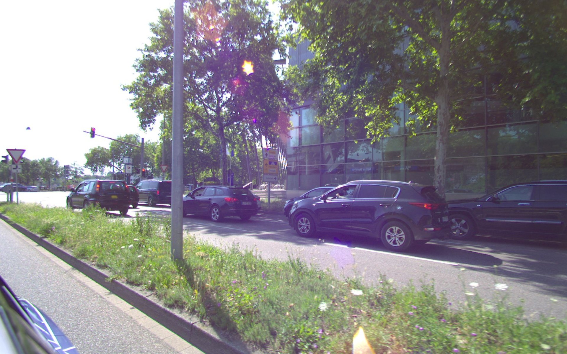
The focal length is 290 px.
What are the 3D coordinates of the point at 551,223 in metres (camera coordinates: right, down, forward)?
(6.90, 1.17, 7.45)

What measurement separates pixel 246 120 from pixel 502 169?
17.8m

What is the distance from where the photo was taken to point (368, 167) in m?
73.0

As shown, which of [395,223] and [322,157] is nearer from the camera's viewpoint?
[395,223]

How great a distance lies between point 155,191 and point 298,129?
15.2m

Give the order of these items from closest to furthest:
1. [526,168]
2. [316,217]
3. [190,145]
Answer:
1. [316,217]
2. [526,168]
3. [190,145]

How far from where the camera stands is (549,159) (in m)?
48.1

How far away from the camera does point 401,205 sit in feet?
21.9

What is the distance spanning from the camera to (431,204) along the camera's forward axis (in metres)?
6.43

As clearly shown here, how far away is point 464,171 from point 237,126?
58.2ft

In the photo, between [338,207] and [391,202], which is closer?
[391,202]

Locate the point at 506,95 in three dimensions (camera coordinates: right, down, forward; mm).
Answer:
(10370, -3597, 13469)

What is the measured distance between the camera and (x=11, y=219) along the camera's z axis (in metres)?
10.2

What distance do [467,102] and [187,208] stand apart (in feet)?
52.4

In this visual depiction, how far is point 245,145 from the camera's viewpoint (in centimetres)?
2528

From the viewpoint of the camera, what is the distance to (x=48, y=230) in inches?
288

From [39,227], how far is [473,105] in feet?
66.2

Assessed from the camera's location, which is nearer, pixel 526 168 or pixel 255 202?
pixel 255 202

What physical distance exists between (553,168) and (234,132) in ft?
166

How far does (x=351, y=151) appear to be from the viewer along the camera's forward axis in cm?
3747

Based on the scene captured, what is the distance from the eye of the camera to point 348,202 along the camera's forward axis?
7.64m

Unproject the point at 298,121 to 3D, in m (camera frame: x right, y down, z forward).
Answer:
(1.93, -5.43, 30.02)

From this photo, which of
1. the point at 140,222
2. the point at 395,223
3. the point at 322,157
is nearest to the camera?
the point at 395,223
